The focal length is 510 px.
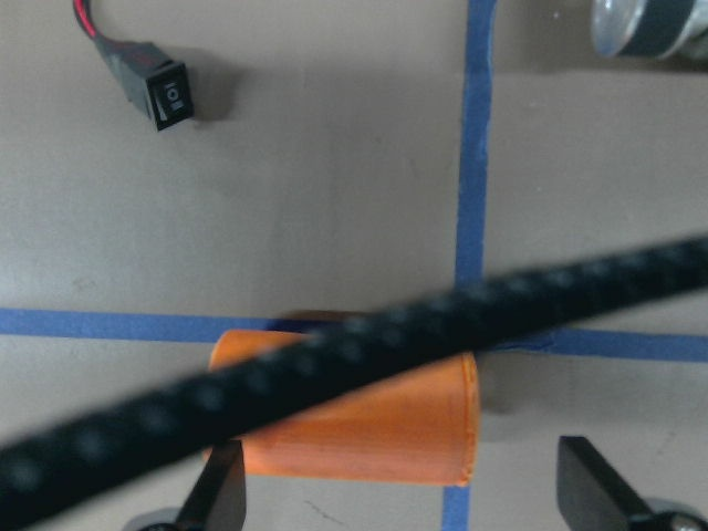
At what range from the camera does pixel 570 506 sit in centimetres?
13.7

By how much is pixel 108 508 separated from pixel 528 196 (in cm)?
20.0

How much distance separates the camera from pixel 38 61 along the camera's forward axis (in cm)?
18.8

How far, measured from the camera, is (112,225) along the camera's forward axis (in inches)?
7.55

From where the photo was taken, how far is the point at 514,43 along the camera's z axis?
18.3 cm

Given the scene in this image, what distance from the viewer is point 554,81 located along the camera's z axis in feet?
0.60

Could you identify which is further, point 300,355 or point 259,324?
point 259,324

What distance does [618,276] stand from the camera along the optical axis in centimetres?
18.8

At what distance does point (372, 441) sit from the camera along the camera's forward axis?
0.16m

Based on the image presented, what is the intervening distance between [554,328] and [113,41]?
0.19 m

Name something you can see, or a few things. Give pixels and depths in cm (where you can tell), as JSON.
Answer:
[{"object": "orange cylinder", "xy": [365, 426], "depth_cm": 15.5}, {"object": "blurred cable", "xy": [331, 365]}]

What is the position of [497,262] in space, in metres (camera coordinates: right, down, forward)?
(0.052, -0.002, 0.189)

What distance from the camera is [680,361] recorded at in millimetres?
190

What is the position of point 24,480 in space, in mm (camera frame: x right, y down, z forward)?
(-107, 69, 165)

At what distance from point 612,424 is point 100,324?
19.7cm
